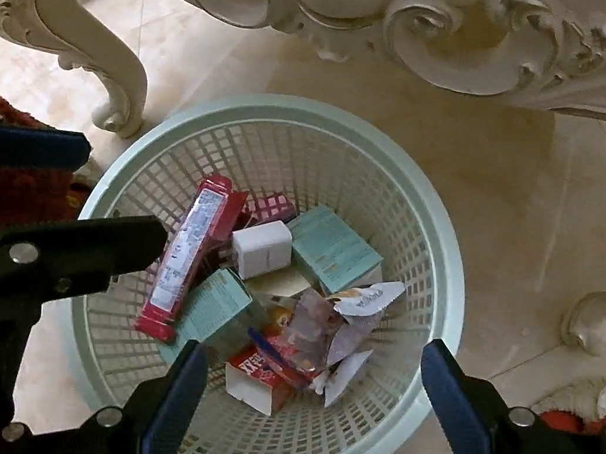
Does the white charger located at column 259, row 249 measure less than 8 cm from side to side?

yep

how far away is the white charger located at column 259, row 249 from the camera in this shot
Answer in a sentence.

From the lens, the white charger located at column 259, row 249 is about 280 mm away.

